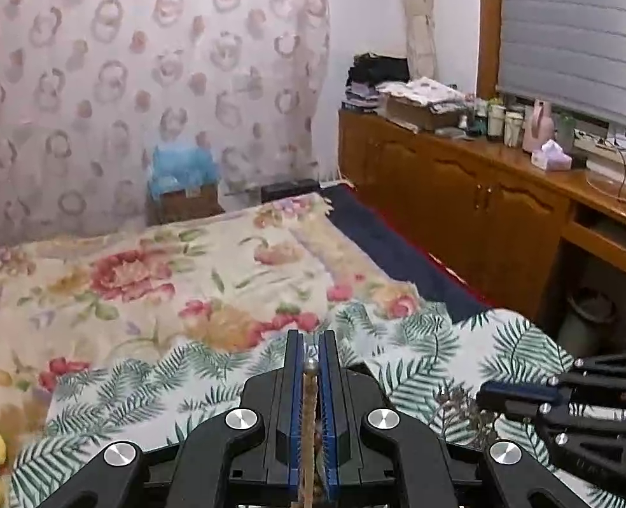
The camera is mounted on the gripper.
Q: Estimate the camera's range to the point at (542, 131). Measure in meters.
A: Maybe 1.403 meters.
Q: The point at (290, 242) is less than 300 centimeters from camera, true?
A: yes
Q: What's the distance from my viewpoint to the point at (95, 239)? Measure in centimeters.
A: It's about 126.7 centimeters away.
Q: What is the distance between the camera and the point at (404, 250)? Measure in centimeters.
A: It's 124.9 centimeters away.
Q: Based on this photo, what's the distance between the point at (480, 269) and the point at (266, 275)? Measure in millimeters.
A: About 994 millimeters, straight-line.
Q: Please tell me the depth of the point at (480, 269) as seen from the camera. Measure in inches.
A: I'd estimate 63.4 inches.
